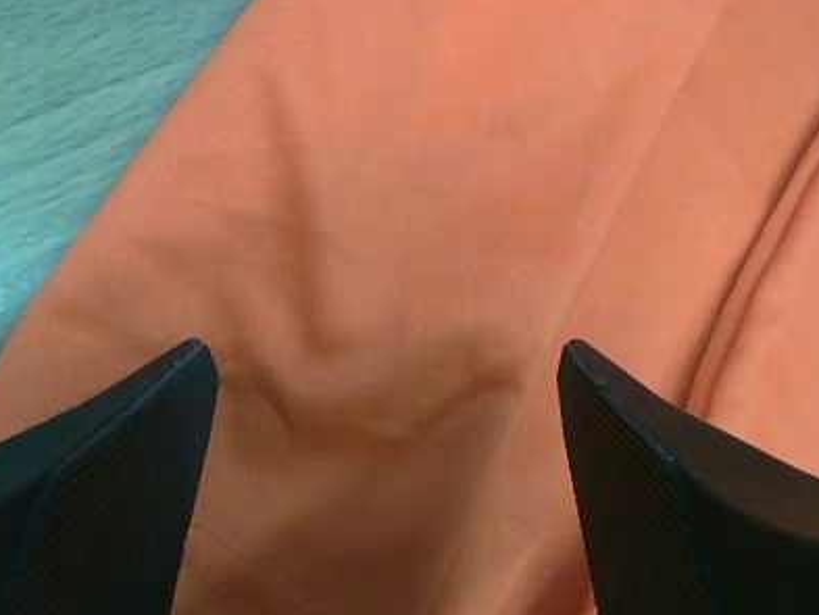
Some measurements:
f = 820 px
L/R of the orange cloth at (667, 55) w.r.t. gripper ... right
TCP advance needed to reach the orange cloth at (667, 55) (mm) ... 84
